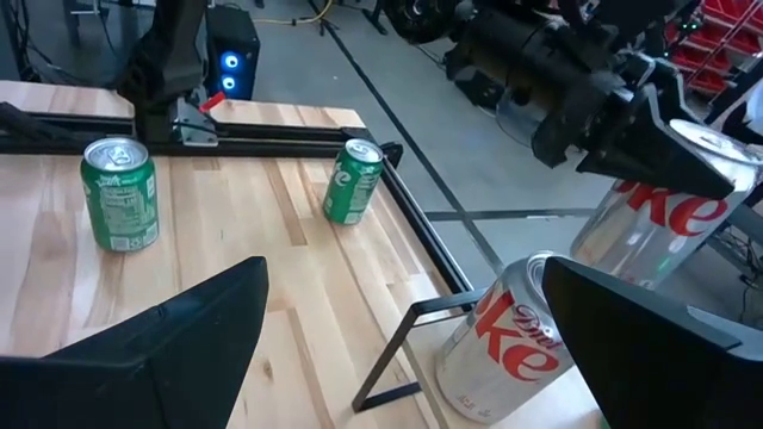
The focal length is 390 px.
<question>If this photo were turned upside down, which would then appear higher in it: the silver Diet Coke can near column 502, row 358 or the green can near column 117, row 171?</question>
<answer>the silver Diet Coke can</answer>
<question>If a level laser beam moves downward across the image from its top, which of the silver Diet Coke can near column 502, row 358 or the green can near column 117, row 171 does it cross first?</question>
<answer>the green can</answer>
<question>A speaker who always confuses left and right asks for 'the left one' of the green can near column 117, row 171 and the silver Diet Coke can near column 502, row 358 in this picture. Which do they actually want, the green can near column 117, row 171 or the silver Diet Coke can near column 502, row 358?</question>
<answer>the silver Diet Coke can</answer>
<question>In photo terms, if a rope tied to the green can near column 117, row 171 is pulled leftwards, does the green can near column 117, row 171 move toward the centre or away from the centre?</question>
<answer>away from the centre</answer>
